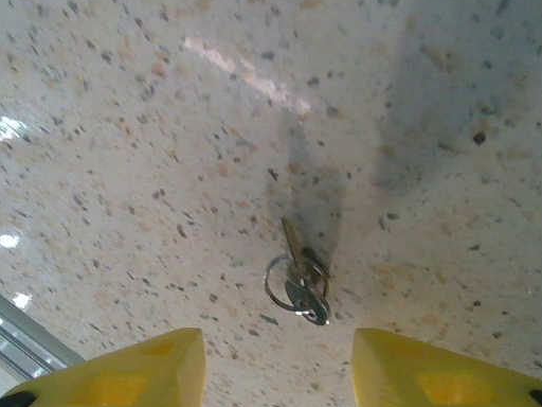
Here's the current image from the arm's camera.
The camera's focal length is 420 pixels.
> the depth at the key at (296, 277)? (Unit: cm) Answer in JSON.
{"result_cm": 10.0}
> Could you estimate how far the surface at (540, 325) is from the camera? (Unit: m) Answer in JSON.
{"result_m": 0.080}
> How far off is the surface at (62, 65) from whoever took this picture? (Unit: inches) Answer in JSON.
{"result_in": 4.0}
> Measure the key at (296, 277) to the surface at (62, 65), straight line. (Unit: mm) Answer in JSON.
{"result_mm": 78}
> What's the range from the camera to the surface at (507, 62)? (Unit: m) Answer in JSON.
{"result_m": 0.061}
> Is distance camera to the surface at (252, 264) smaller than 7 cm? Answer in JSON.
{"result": false}
